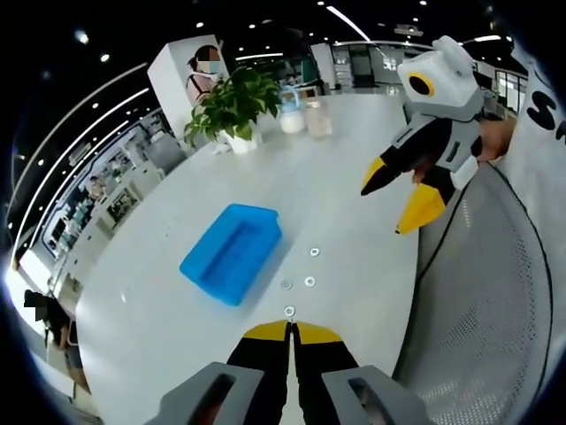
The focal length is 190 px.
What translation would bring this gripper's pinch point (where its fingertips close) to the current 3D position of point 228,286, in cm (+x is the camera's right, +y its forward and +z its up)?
(-9.3, 12.2, -2.0)

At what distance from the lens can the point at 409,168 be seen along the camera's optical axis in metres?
0.179

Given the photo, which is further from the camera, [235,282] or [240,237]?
[240,237]

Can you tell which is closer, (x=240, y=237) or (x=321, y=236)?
(x=321, y=236)

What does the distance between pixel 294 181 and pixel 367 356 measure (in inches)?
15.70

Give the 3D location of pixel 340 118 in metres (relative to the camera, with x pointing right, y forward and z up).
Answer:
(0.216, 0.731, 0.513)

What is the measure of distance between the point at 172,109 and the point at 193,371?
10.909ft

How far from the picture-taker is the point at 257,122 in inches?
22.79

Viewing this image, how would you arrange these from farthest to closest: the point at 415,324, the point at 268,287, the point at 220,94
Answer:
the point at 220,94
the point at 268,287
the point at 415,324

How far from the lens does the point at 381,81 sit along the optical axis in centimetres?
407.1

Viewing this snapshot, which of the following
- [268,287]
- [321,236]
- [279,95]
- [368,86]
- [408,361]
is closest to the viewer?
[408,361]

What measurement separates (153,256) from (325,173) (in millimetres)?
519

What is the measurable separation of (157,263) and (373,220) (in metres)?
0.510

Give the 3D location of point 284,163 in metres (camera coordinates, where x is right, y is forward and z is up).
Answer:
(-0.029, 0.531, 0.197)

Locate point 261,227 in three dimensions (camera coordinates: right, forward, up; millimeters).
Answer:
(-64, 360, 5)

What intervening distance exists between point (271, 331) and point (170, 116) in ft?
11.368

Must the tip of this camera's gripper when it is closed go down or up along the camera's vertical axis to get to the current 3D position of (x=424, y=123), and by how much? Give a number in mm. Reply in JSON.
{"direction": "up", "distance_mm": 173}

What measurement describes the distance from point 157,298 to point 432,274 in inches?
20.59

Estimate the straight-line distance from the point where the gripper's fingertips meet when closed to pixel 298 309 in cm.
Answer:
13.7

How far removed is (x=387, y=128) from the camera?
1.865 feet

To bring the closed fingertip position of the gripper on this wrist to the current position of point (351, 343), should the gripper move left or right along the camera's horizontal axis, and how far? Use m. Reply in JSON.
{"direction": "right", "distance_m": 0.068}

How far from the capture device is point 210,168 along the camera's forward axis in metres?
0.680

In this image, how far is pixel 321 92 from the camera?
154.6 centimetres

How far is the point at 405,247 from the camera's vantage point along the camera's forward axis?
0.259 metres

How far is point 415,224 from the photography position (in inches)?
5.06

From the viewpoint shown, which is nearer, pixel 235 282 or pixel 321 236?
pixel 235 282

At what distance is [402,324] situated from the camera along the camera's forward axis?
0.187 m
